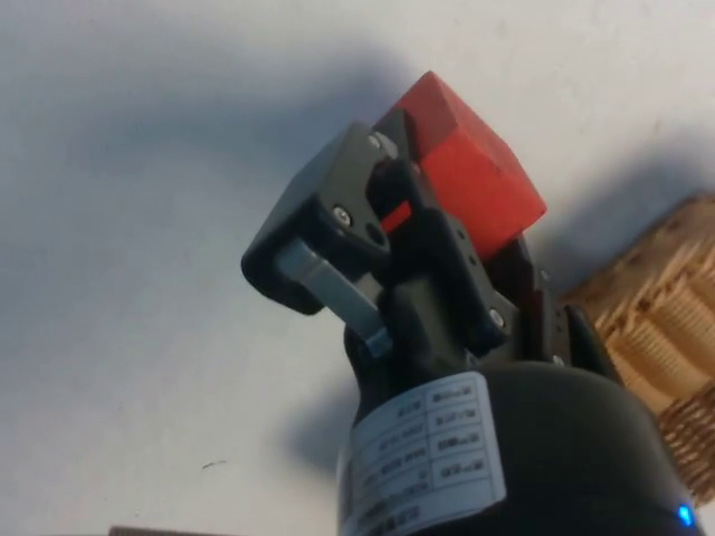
Q: At what distance from the camera does pixel column 508, row 477 appear?
A: Roughly 0.105 m.
Q: Say how far pixel column 484, row 470 is from pixel column 188, row 48.
A: Roughly 0.213 m.
Q: Is it pixel column 641, row 19 or pixel column 484, row 470 that's farther from the camera?
A: Pixel column 641, row 19.
